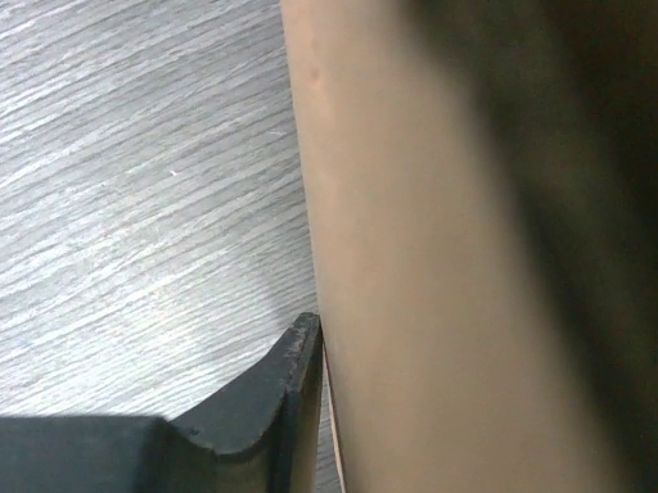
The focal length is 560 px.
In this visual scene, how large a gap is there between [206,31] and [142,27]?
0.018 metres

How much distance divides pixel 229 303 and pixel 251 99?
6.9 cm

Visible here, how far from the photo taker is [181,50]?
0.167 meters

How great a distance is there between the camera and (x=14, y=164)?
17.2 centimetres

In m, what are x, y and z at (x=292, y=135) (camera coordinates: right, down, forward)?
(-0.011, -0.035, 0.178)

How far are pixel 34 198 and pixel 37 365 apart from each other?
60 millimetres

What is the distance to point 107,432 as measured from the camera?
0.034 meters

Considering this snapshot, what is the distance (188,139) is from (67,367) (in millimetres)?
92

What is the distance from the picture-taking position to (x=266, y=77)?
0.563ft

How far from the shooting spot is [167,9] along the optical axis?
0.533ft

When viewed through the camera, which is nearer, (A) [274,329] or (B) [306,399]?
(B) [306,399]

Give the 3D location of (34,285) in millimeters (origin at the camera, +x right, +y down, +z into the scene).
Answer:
(-96, 13, 185)

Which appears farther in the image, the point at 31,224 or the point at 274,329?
the point at 274,329

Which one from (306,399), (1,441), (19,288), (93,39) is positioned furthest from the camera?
(19,288)

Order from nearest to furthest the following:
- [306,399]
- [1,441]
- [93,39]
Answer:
[1,441] → [306,399] → [93,39]

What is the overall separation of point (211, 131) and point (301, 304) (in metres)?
0.066

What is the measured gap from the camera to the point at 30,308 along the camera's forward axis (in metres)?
0.187

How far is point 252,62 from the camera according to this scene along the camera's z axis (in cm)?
17.0

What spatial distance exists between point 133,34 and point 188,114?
0.088ft

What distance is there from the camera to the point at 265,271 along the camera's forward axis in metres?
0.192

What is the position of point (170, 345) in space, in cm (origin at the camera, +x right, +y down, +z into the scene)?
(-5.6, 3.5, 19.7)

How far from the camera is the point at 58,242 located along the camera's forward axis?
0.593ft

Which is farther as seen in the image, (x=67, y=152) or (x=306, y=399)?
(x=67, y=152)
